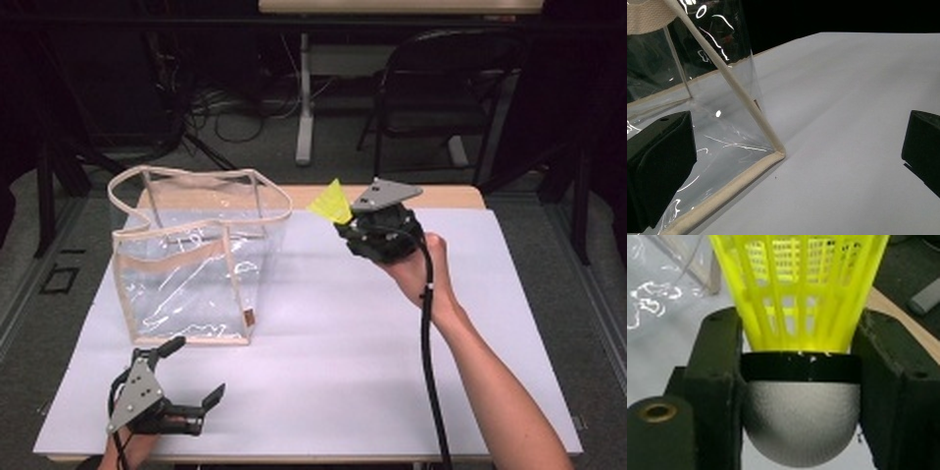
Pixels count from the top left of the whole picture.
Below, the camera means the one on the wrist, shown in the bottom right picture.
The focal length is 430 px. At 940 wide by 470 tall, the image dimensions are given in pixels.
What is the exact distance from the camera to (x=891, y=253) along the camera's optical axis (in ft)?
5.084

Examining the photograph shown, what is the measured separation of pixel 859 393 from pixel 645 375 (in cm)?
25.5

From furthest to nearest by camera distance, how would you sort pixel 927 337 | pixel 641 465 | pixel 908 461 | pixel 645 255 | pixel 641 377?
pixel 927 337, pixel 645 255, pixel 641 377, pixel 908 461, pixel 641 465

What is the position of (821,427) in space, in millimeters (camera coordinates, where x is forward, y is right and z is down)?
(87, 7, 15)

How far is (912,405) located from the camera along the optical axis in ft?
0.246

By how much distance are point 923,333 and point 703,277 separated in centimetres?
23.4

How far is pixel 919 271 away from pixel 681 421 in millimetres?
1572

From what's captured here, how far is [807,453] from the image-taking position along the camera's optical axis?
8.9 cm

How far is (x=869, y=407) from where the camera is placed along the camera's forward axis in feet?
0.291

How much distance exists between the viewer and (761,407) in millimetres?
88

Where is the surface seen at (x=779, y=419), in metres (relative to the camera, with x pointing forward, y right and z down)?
(0.087, -0.001, 0.013)

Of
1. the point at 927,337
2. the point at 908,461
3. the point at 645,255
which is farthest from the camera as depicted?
the point at 927,337

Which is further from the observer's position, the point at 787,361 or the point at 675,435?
the point at 787,361

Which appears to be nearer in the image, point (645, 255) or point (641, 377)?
point (641, 377)

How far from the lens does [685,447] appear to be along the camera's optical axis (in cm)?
6.1

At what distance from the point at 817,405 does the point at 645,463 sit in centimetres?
3.9

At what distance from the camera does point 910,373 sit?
0.247 ft

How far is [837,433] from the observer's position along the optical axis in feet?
0.291

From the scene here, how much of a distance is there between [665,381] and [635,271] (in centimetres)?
11.4

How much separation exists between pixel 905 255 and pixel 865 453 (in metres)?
1.352

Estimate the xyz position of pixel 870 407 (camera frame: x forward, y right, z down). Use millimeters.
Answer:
(87, 17, 11)

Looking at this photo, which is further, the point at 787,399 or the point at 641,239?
the point at 641,239

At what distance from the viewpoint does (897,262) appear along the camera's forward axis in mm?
1534
